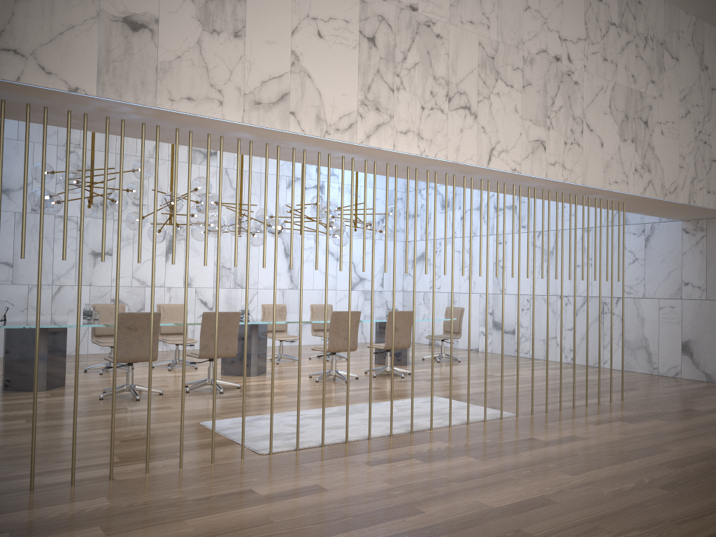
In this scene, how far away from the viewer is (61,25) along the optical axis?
3801 millimetres

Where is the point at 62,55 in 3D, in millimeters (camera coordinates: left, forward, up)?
(1812, 3803, 1306)

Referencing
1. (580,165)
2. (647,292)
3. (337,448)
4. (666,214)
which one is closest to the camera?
(337,448)

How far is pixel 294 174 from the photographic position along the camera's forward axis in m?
5.02

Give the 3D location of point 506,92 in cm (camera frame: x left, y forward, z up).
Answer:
(-146, 609, 173)

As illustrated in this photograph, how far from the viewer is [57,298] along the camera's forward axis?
1106 centimetres

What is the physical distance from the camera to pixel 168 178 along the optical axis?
12.2 metres

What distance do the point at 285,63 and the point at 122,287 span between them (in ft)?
27.0

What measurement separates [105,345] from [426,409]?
4957 millimetres

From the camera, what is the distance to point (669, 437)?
5.76m

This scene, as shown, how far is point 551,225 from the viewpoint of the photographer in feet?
39.2

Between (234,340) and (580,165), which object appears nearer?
(580,165)

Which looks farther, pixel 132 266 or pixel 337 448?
pixel 132 266

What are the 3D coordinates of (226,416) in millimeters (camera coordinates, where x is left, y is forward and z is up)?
(1324, 6260, -1493)

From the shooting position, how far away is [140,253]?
431 centimetres

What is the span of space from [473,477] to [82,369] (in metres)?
7.03

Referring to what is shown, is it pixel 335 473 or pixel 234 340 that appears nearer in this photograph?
pixel 335 473

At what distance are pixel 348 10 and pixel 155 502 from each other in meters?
3.90

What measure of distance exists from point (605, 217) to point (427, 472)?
7.93 metres

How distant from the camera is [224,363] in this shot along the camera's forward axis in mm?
9073

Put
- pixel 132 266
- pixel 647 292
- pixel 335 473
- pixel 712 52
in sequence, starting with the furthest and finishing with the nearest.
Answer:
pixel 132 266
pixel 647 292
pixel 712 52
pixel 335 473

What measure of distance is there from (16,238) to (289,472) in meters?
8.51

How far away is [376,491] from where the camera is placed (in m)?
4.06
